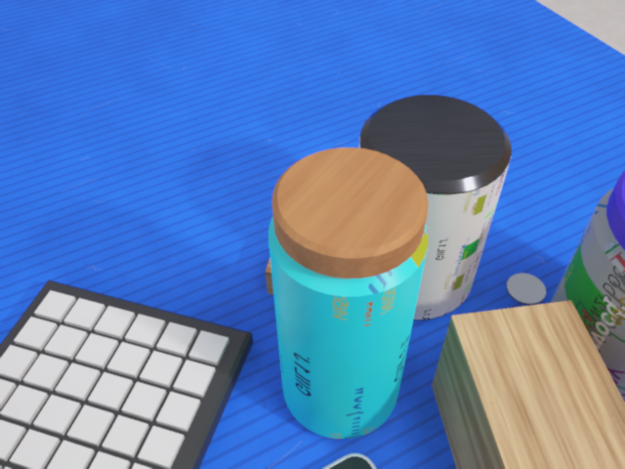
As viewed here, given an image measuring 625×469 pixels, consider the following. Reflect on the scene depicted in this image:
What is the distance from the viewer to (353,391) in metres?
0.27

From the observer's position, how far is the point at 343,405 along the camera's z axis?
275mm

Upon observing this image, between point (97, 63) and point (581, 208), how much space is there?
41.7 centimetres

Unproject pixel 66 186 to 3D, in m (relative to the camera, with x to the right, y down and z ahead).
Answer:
(-0.176, -0.035, 0.435)

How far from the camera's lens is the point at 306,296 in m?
0.22

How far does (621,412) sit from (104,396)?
23.8 centimetres

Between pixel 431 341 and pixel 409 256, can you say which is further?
pixel 431 341

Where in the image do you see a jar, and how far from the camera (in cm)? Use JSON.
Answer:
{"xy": [346, 284], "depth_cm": 21.3}

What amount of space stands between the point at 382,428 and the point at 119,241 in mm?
207

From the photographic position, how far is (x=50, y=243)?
0.40m

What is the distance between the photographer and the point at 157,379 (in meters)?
0.31

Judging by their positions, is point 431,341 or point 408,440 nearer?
point 408,440

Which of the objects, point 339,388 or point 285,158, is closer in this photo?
point 339,388

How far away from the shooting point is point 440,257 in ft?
1.01

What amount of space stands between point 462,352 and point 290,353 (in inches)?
2.98

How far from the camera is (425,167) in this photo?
28.1 centimetres

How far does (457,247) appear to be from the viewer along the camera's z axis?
1.005 feet

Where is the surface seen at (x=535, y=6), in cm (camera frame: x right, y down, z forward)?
(22.1, -22.6, 60.1)
